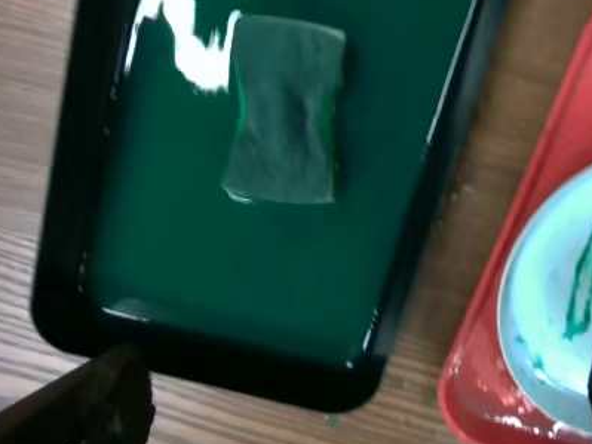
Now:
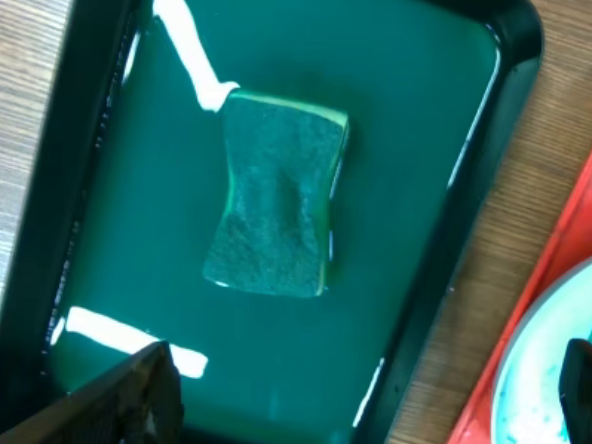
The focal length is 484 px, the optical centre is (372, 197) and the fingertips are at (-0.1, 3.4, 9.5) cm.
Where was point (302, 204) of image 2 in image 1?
[307, 117]
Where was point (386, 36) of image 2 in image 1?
out of view
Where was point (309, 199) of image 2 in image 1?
[314, 112]
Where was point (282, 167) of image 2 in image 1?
[287, 81]
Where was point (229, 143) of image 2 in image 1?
[237, 63]
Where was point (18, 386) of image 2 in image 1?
[61, 303]
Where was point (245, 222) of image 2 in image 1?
[256, 136]
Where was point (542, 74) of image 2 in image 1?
out of view
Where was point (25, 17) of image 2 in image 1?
out of view
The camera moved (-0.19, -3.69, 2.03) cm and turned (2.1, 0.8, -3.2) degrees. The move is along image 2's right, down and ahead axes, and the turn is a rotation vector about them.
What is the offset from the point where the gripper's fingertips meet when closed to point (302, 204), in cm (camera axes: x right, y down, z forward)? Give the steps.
Same point in image 1: (307, 117)
Lens distortion: small
Without the rotation = (307, 117) rotated by (-2.1, -0.8, 3.2) degrees = (305, 131)
Shift in y = 131 - 204 = -73 px
Pixels from centre = 131 - 197 = -66 px
Depth = (focal length × move down - pixels from centre × move ahead) / shift = (484 × (-3.69) - (-66) × 2.03) / (-73) = (-1785.96 - (-133.98)) / (-73) = -1651.98 / (-73) = 22.6 cm
Right of the camera = (x - centre x) × depth / focal length = (302 - 372) × 22.6 / 484 = -3.3 cm
Down from the camera = (y - centre y) × depth / focal length = (204 - 197) × 22.6 / 484 = 0.3 cm
From the fingertips = (right, down, depth) - fingertips = (-3.3, 0.3, 22.6) - (-0.1, 3.4, 9.5) = (-3.2, -3.1, 13.1) cm
Would closing now pinch that exact spot? no
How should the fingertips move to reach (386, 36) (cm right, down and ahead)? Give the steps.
Same point in image 1: out of view, so can't triangulate
Depth ≈ 23.3 cm
Right of the camera = (x - centre x) × depth / focal length = (386 - 372) × 23.3 / 484 = 0.7 cm
Down from the camera = (y - centre y) × depth / focal length = (36 - 197) × 23.3 / 484 = -7.8 cm
From the fingertips = (right, down, depth) - fingertips = (0.7, -7.8, 23.3) - (-0.1, 3.4, 9.5) = (0.8, -11.2, 13.8) cm
Would closing now pinch that exact spot? no
